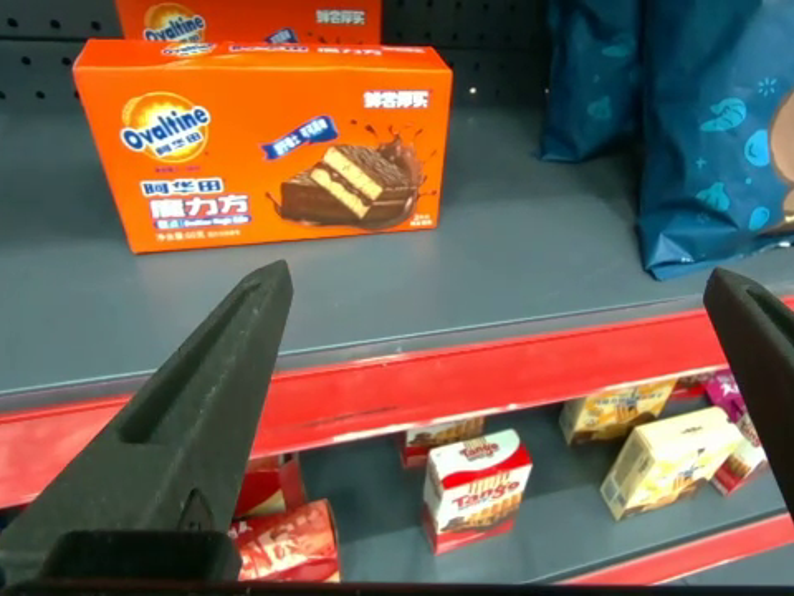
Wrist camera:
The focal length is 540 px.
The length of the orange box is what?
17.5 centimeters
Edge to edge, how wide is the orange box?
10.6 centimeters
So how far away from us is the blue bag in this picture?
31.1 centimeters
